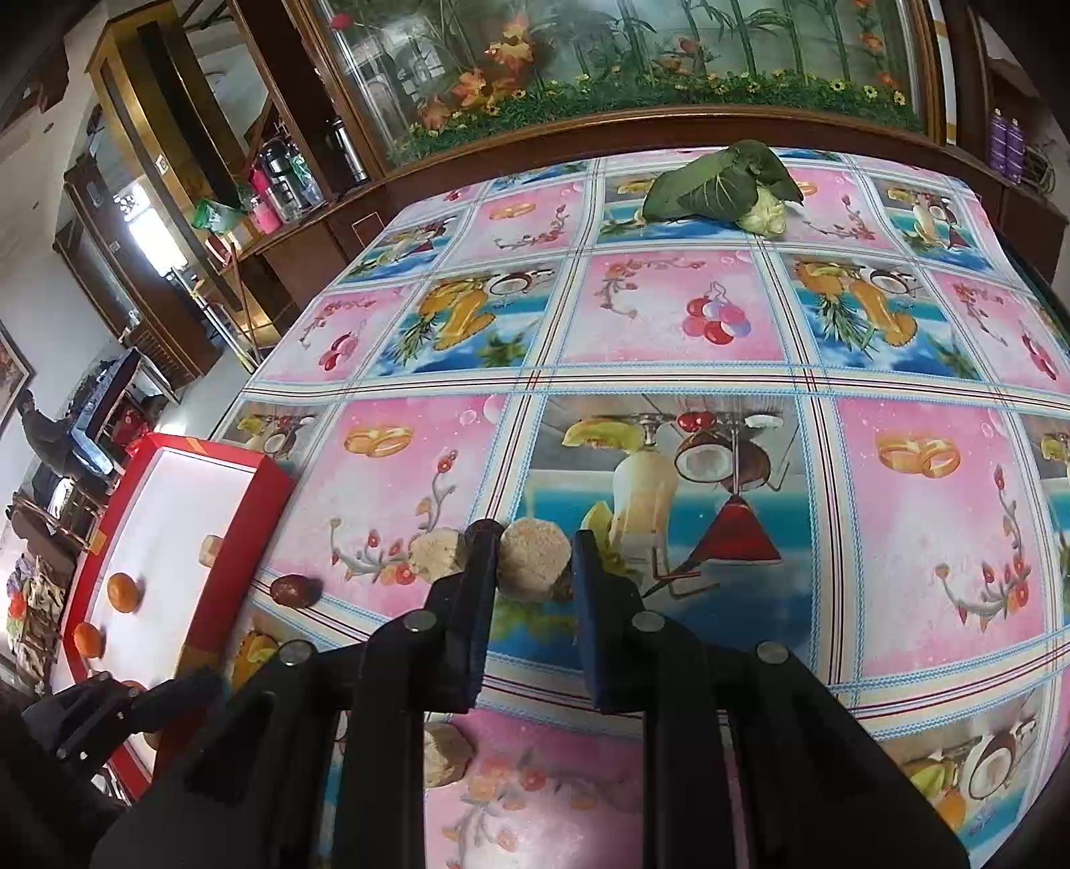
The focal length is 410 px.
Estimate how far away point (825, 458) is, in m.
0.14
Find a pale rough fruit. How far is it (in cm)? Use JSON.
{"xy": [536, 550], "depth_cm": 11.9}
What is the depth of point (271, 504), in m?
0.21
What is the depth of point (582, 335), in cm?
23.6
